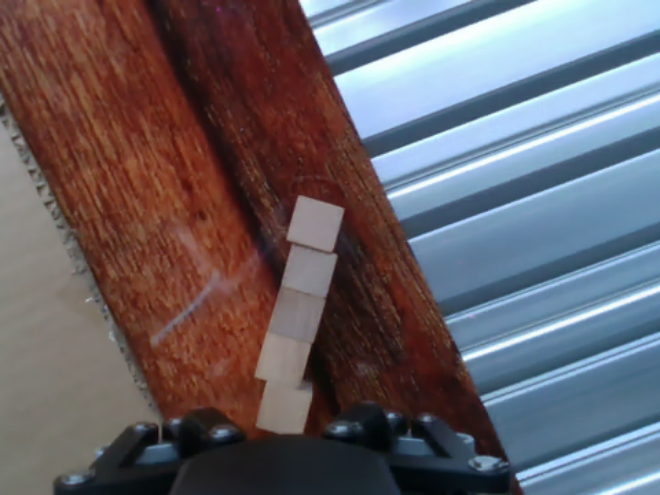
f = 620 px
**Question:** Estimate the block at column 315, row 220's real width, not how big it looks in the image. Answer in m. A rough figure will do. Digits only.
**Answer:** 0.02

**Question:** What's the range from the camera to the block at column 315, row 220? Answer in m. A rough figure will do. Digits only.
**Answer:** 0.26

